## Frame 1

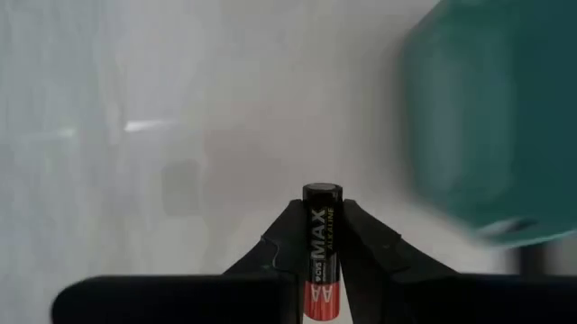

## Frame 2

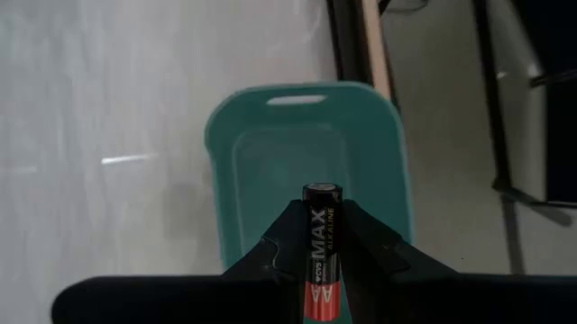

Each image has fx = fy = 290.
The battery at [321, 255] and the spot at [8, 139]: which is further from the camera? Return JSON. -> {"result": "spot at [8, 139]"}
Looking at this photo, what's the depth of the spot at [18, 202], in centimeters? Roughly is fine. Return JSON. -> {"result_cm": 17}
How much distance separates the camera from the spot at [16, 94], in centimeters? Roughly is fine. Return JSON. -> {"result_cm": 17}
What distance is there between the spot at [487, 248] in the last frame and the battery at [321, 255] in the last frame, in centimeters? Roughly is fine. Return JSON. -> {"result_cm": 121}
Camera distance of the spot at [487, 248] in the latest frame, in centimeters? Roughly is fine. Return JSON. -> {"result_cm": 105}
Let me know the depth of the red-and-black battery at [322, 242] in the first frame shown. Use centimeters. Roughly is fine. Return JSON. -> {"result_cm": 9}
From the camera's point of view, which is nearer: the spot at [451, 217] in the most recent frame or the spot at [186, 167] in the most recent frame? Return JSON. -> {"result": "spot at [186, 167] in the most recent frame"}
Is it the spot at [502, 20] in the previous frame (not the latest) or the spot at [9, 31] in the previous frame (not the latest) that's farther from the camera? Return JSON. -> {"result": "spot at [502, 20] in the previous frame (not the latest)"}
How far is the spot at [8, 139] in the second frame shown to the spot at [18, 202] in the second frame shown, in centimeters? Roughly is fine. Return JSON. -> {"result_cm": 4}
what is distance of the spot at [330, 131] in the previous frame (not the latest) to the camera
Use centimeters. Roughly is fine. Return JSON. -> {"result_cm": 21}
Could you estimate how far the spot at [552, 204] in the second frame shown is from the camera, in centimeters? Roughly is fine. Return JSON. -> {"result_cm": 115}
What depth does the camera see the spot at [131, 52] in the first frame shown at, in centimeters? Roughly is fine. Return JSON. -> {"result_cm": 18}
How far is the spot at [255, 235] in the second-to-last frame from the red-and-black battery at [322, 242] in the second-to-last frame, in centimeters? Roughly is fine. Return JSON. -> {"result_cm": 11}
